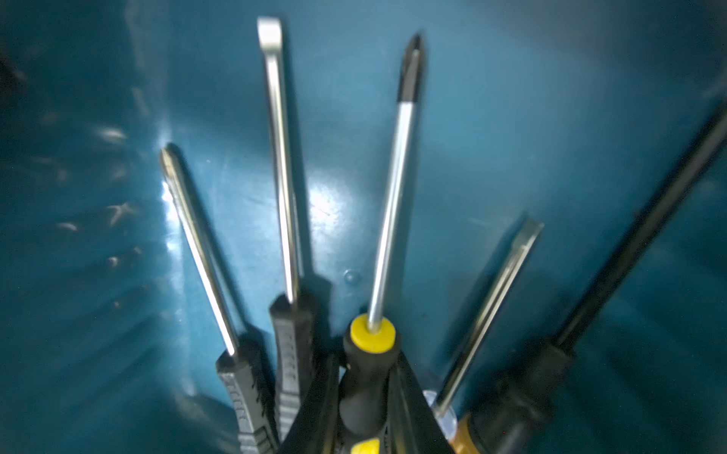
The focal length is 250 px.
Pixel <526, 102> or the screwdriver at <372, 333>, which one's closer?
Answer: Pixel <526, 102>.
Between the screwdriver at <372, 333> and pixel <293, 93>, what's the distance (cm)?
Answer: 7.1 centimetres.
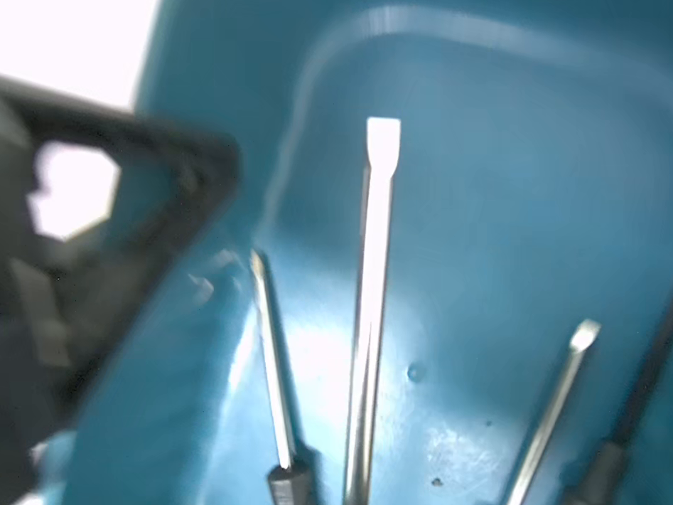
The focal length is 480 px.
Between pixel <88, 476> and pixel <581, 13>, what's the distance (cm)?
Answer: 19.5 centimetres.
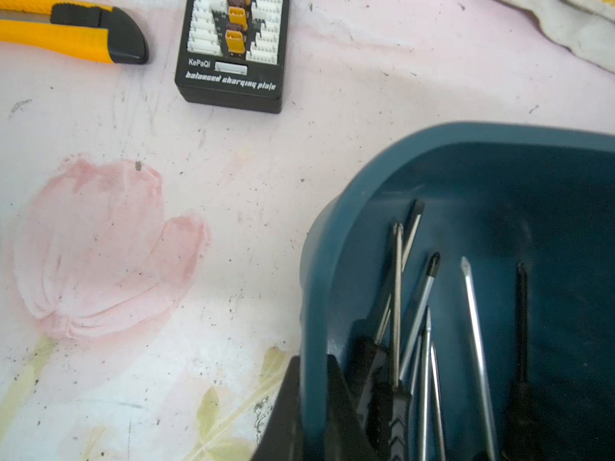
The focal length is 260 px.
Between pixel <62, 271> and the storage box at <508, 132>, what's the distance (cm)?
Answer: 23.5 centimetres.
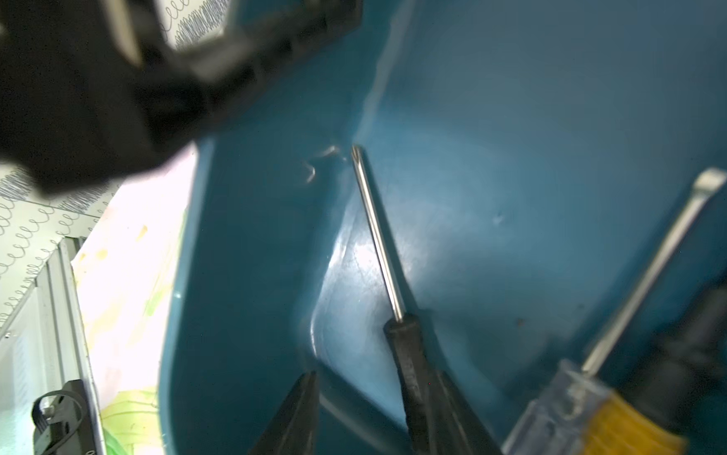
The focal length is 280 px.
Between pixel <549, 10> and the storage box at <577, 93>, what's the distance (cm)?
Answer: 3.0 centimetres.
